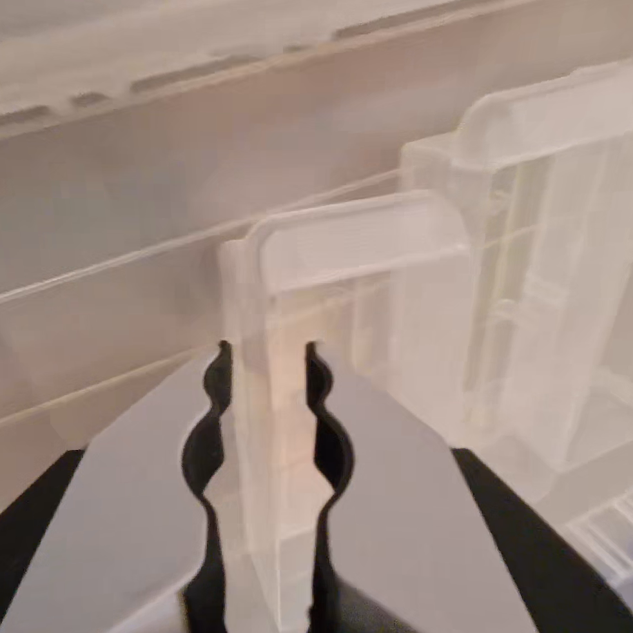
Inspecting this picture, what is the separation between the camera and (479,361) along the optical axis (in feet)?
0.71

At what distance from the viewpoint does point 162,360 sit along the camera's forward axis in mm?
155

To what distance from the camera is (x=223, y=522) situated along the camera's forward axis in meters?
0.19

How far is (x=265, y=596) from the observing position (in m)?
0.20

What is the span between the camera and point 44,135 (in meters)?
0.12

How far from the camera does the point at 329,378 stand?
117 millimetres

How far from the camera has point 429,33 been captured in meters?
0.15

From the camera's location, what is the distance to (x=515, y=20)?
163 mm

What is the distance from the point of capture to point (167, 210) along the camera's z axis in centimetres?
13.8
